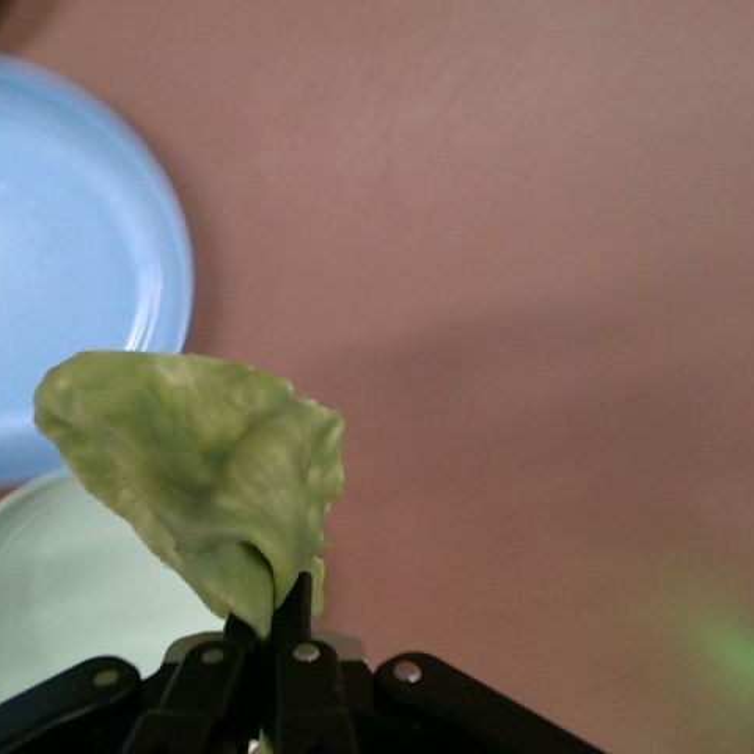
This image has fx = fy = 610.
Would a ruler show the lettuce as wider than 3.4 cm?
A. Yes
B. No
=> A. Yes
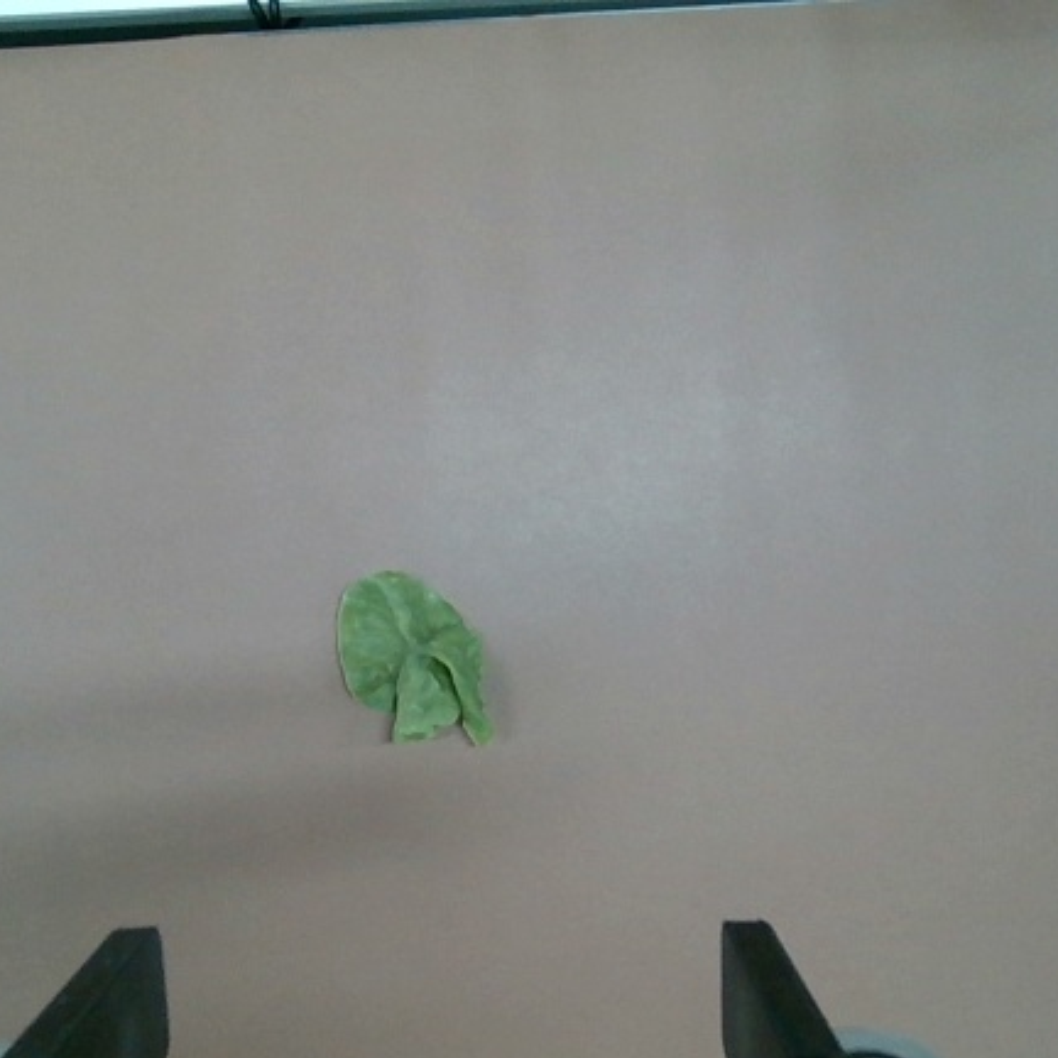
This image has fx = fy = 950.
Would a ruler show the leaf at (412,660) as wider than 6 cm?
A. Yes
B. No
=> A. Yes
